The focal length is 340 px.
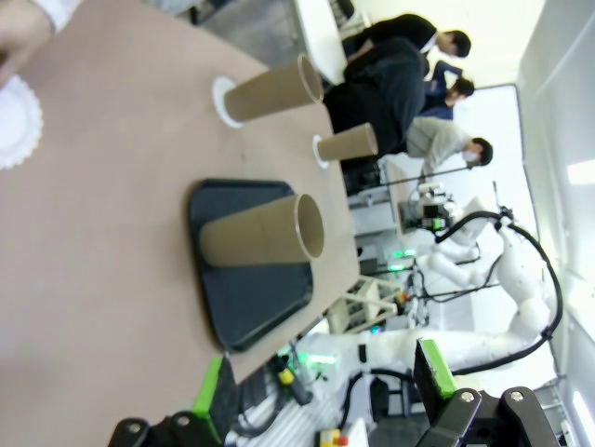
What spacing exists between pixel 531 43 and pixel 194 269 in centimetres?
421.3

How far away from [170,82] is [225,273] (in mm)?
297

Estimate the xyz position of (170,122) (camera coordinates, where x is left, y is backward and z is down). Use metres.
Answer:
(0.179, -0.433, -0.150)

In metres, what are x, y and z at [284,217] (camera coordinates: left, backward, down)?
(0.016, -0.386, -0.014)

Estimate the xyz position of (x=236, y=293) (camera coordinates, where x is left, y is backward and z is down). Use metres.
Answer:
(0.097, -0.514, 0.100)

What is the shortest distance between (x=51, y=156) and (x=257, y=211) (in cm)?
24.9

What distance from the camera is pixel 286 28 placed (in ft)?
9.276

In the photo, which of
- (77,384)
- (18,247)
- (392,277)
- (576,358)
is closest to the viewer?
(18,247)

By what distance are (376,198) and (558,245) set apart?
2505 millimetres

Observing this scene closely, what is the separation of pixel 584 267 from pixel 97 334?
3.912 m

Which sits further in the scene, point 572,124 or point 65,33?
point 572,124

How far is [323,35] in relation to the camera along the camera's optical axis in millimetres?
1238

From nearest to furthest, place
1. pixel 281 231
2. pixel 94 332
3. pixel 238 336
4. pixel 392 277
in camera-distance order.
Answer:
pixel 94 332 < pixel 281 231 < pixel 238 336 < pixel 392 277

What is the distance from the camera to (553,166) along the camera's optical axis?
302.6 cm

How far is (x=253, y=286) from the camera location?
0.559m

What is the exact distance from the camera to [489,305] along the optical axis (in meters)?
3.073

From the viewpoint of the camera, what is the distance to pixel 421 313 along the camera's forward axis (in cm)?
274.7

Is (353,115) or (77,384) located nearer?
(77,384)

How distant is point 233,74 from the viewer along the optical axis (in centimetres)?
59.7

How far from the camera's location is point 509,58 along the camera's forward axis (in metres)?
3.066

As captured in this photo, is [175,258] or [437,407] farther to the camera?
[175,258]

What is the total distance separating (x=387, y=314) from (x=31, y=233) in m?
1.948

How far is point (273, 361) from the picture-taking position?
82.1 centimetres
